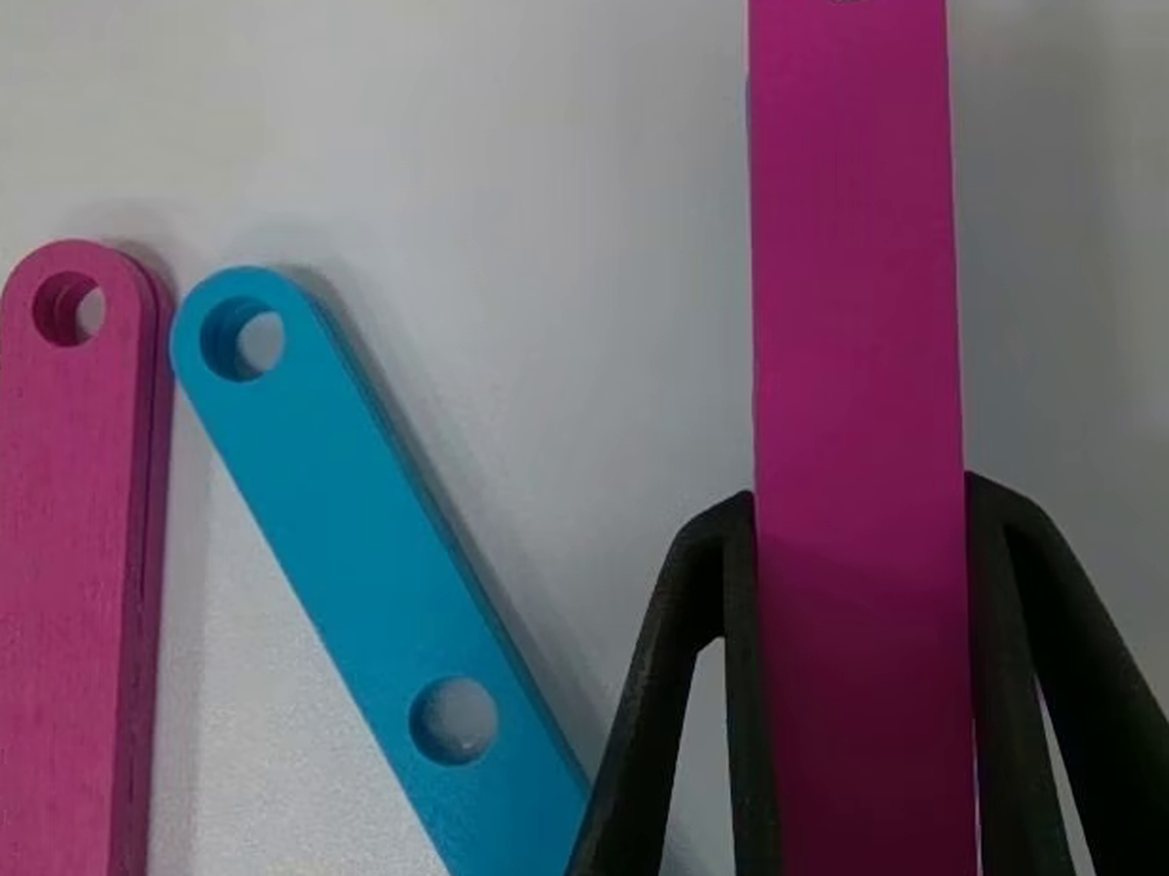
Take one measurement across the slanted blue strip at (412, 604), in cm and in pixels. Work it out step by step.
True span ~ 1.9 cm
Endpoints: (328, 651), (474, 571)
Span in pixels = sqrt((474 - 328)**2 + (651 - 571)**2) = 166 px
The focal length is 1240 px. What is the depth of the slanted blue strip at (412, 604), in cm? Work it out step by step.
Depth = focal length * true span / span in pixels = 1240 * 1.9 / 166 = 14.2 cm
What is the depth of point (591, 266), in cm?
14.7
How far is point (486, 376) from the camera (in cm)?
14.7
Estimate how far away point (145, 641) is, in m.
0.15
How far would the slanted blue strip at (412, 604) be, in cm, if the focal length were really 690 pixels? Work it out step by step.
Depth = focal length * true span / span in pixels = 690 * 1.9 / 166 = 7.9 cm
